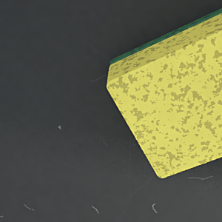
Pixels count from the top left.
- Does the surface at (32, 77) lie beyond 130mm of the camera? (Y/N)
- Y.
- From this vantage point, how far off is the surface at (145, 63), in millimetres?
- Around 158mm.
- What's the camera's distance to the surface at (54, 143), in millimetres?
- Around 216mm.
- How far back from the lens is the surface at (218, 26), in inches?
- Around 6.0in.
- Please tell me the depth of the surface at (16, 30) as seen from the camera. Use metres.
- Around 0.182m.
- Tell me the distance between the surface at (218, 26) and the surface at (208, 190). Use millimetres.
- Around 121mm.
